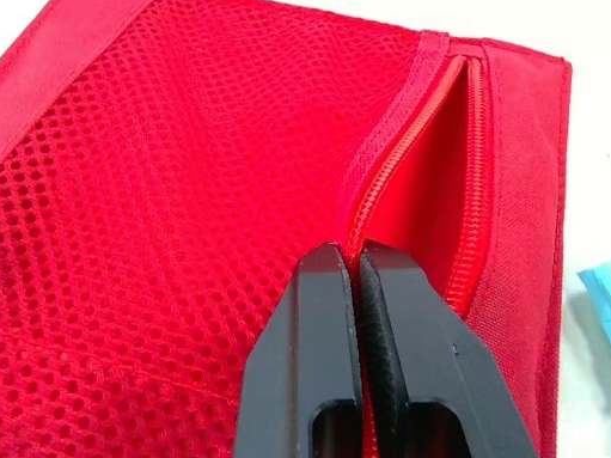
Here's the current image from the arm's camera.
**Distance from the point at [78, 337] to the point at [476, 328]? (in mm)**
90 mm

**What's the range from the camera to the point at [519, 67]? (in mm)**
134 mm

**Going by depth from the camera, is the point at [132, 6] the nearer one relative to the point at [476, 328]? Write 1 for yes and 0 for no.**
0

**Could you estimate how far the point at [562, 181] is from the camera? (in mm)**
127 mm

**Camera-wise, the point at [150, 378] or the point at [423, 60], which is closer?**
the point at [150, 378]

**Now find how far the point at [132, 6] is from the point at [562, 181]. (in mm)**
150 mm

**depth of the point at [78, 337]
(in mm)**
112 mm

